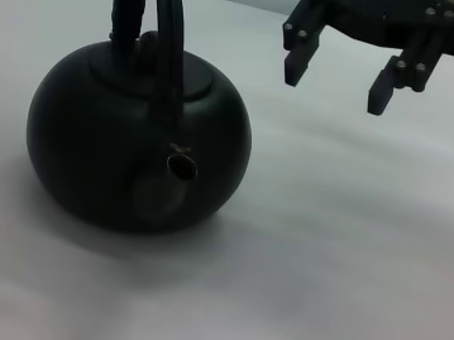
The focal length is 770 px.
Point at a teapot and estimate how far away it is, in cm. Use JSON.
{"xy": [139, 137], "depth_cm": 40.5}
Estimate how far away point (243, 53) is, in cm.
72.3
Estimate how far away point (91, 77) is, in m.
0.437
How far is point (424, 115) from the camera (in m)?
0.670
